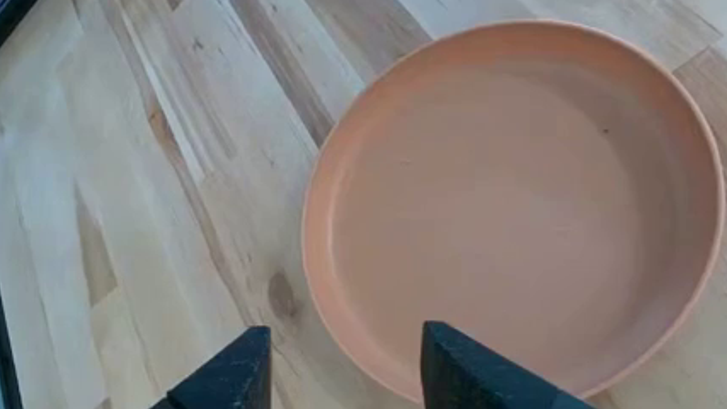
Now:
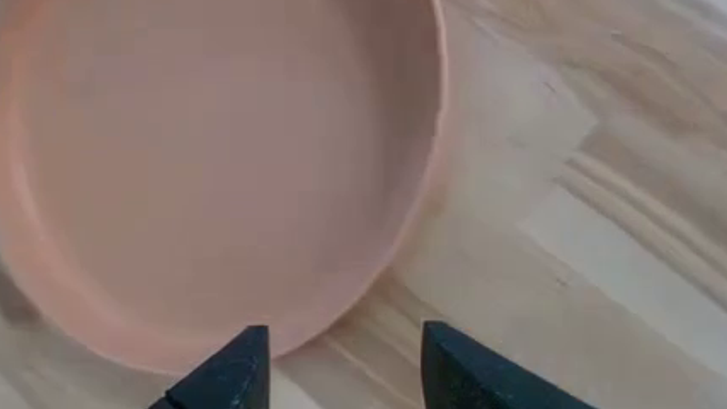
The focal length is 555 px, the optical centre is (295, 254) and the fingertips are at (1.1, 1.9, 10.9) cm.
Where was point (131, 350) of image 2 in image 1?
[379, 370]
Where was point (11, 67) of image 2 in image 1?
[353, 143]
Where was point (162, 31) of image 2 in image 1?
[476, 152]
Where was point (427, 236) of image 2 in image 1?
[652, 376]
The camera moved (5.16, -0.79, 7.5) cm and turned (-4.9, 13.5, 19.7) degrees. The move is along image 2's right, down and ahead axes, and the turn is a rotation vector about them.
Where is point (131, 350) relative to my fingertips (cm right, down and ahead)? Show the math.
Same point in image 1: (379, 370)
Lens distortion: small
Without the rotation = (379, 370) rotated by (4.9, -13.5, -19.7) degrees = (275, 309)
Parallax in x = 275 − 131 = 144 px
Pixels from centre = 275 − 295 = -20 px
Depth = (focal length × move right − pixels from centre × move ahead) ÷ parallax = (555 × 5.16 − (-20) × 7.5) ÷ 144 = (2863.8 − (-150)) ÷ 144 = 3013.8 ÷ 144 = 20.9 cm
Right of the camera = (x − centre x) × depth ÷ focal length = (131 − 295) × 20.9 ÷ 555 = -6.2 cm
Down from the camera = (y − centre y) × depth ÷ focal length = (350 − 254) × 20.9 ÷ 555 = 3.6 cm
From the fingertips = (right, down, depth) − fingertips = (-6.2, 3.6, 20.9) − (1.1, 1.9, 10.9) = (-7.3, 1.7, 10.0) cm
Between the fingers? no
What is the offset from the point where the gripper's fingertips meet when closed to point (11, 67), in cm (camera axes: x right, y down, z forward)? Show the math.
Same point in image 1: (353, 143)
Lens distortion: small
Without the rotation = (353, 143) rotated by (4.9, -13.5, -19.7) degrees = (173, 101)
Parallax in x = 173 − 11 = 162 px
Pixels from centre = 173 − 295 = -122 px
Depth = (focal length × move right − pixels from centre × move ahead) ÷ parallax = (555 × 5.16 − (-122) × 7.5) ÷ 162 = (2863.8 − (-915)) ÷ 162 = 3778.8 ÷ 162 = 23.3 cm
Right of the camera ≈ -12.1 cm
Down from the camera ≈ -7.9 cm
From the fingertips = (right, down, depth) − fingertips = (-12.1, -7.9, 23.3) − (1.1, 1.9, 10.9) = (-13.2, -9.8, 12.4) cm
Between the fingers? no
